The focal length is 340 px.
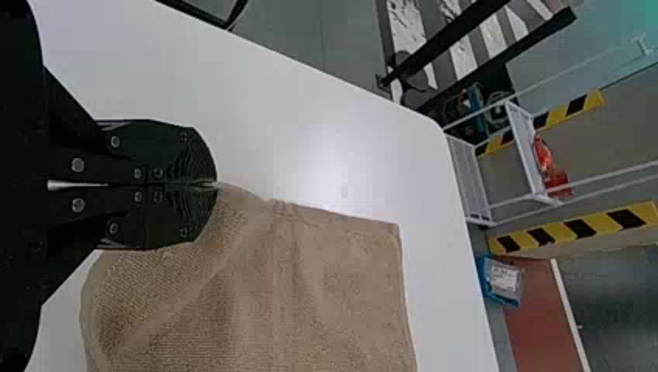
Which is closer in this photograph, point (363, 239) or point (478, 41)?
point (363, 239)

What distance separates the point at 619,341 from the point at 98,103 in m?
3.87

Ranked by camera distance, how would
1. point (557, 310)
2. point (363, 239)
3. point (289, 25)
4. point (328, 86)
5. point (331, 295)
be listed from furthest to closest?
point (557, 310), point (289, 25), point (328, 86), point (363, 239), point (331, 295)

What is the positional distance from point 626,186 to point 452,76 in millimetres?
1457

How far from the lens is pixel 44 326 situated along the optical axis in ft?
0.67

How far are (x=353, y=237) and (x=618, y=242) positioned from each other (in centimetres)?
221.1

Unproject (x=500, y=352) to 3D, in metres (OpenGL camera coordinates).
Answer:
(0.911, -0.897, -1.772)

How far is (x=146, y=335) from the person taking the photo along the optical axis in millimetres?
231

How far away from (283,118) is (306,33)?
154.9 centimetres

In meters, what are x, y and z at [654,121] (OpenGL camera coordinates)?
(1.493, 0.290, -1.532)

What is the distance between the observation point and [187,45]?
0.33m

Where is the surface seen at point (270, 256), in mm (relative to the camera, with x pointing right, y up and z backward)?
(-53, -66, -306)

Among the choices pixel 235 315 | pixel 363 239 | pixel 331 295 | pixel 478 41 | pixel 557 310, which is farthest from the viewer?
pixel 478 41

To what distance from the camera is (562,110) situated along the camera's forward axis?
184.7 cm

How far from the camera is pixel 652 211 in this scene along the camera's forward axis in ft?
4.86

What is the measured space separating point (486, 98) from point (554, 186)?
0.92m

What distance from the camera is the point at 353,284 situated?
0.35 meters

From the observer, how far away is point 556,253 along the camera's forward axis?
6.967 feet

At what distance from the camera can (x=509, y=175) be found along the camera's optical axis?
6.609 feet

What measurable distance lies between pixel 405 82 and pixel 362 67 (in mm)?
332

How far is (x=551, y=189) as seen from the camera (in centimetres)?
150.6

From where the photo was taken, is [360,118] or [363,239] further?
[360,118]

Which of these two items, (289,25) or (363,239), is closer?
(363,239)
